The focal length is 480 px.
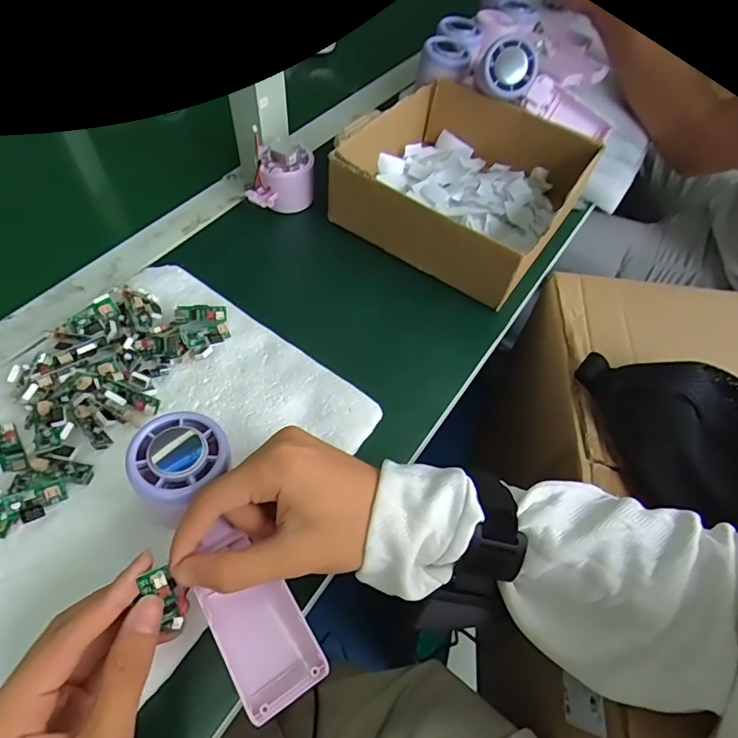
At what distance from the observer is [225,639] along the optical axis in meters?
0.251

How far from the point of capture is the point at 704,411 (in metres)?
0.360

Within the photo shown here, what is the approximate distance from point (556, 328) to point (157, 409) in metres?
0.351

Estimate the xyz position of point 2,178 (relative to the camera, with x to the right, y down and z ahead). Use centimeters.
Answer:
(-60.0, -31.2, 78.7)

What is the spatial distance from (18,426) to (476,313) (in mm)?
370

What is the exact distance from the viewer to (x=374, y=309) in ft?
1.638

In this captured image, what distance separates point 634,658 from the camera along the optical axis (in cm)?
26.5

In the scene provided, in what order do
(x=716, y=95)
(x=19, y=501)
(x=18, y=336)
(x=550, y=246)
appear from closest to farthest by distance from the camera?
1. (x=19, y=501)
2. (x=18, y=336)
3. (x=550, y=246)
4. (x=716, y=95)

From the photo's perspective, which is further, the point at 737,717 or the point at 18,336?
the point at 18,336

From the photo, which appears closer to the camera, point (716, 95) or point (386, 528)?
point (386, 528)

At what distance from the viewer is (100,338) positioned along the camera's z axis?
370 millimetres

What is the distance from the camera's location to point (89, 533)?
0.993ft

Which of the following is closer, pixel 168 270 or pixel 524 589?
pixel 524 589

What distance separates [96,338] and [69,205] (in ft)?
2.000

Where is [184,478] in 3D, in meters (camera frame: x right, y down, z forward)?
(-0.104, 0.062, 0.271)

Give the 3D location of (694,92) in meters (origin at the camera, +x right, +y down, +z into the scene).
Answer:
(0.407, -0.347, 0.604)

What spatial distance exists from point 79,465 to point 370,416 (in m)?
0.199

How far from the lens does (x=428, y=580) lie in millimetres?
274

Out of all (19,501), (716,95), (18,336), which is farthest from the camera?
(716,95)

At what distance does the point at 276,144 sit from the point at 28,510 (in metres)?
0.375

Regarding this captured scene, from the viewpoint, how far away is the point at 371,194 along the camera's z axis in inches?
16.95

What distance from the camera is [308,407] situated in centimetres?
36.2

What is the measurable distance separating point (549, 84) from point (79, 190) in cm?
74.8
